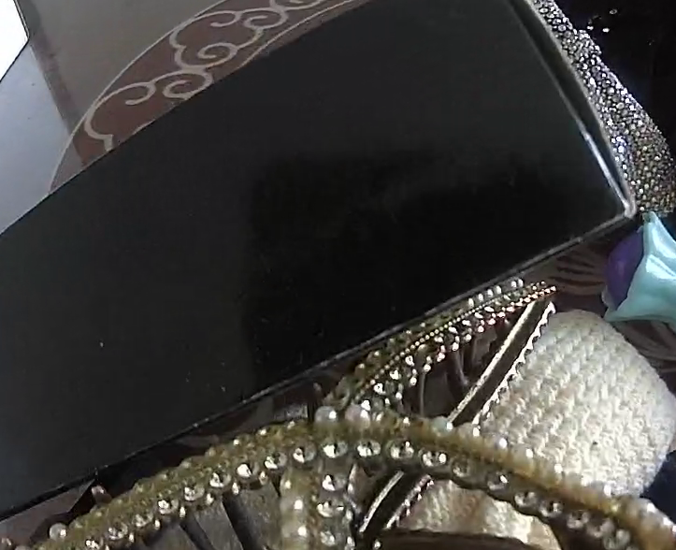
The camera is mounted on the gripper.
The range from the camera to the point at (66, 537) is 6.9 centimeters.
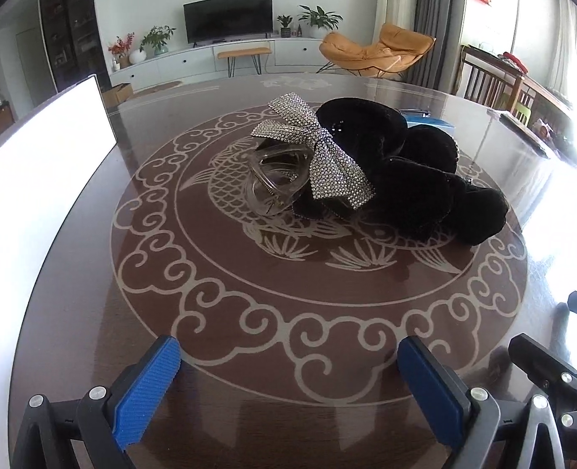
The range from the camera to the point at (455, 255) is 14.9 centimeters.
